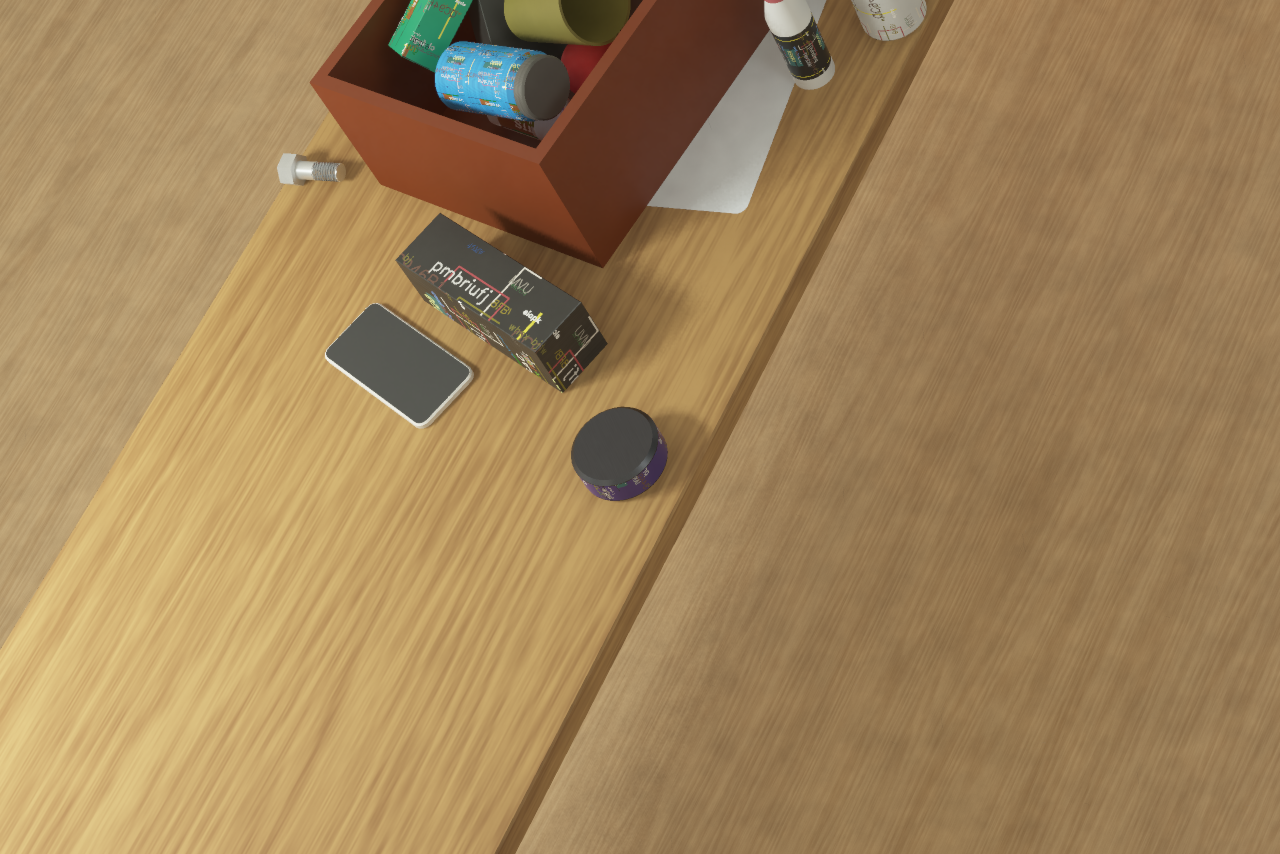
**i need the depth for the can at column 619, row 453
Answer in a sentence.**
In this image, the depth of the can at column 619, row 453 is roughly 2.48 meters.

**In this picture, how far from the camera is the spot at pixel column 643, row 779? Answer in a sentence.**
The spot at pixel column 643, row 779 is at a depth of 3.29 meters.

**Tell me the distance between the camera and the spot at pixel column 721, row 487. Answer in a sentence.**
The depth of the spot at pixel column 721, row 487 is 3.47 meters.

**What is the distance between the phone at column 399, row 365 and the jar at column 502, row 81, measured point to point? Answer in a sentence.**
Taking depth into account, the phone at column 399, row 365 and the jar at column 502, row 81 are 0.30 meters apart.

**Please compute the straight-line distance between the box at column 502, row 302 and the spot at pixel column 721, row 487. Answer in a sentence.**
From the box at column 502, row 302 to the spot at pixel column 721, row 487 it is 0.95 meters.

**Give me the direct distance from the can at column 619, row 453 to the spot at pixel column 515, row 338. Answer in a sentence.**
The direct distance between the can at column 619, row 453 and the spot at pixel column 515, row 338 works out to 0.16 meters.

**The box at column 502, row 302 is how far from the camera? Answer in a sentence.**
The box at column 502, row 302 has a depth from the camera of 2.58 meters.

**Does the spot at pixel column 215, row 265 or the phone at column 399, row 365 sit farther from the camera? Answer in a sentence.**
When the spot at pixel column 215, row 265 and the phone at column 399, row 365 are compared by camera distance, the farther is the spot at pixel column 215, row 265.

